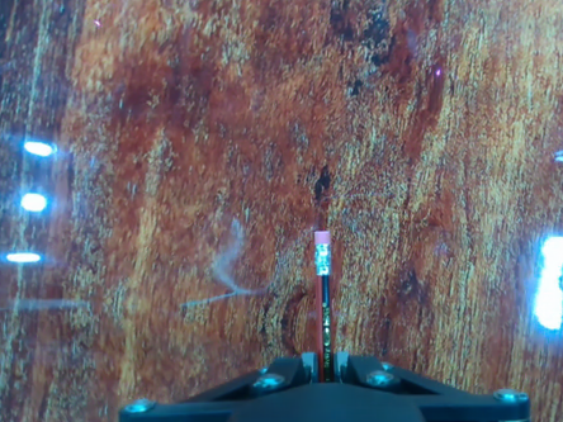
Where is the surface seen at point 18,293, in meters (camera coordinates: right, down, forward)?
(-0.138, 0.043, 0.317)

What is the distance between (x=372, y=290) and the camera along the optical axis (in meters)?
0.303

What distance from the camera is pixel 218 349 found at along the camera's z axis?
1.018ft

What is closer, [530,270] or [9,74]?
[530,270]

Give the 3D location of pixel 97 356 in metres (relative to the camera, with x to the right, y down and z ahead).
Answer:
(-0.097, 0.077, 0.316)

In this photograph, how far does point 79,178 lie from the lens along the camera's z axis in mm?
315

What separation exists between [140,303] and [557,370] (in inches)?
8.84

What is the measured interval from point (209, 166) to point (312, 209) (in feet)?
0.194

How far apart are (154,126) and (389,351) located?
0.570ft

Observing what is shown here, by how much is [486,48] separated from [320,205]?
12.1cm

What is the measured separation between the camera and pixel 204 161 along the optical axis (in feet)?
1.013

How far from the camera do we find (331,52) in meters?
0.302

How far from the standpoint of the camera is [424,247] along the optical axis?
300mm

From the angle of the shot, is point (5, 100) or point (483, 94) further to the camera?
point (5, 100)

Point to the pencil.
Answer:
(325, 299)

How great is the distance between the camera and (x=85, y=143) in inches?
12.37

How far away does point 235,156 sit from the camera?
0.308m
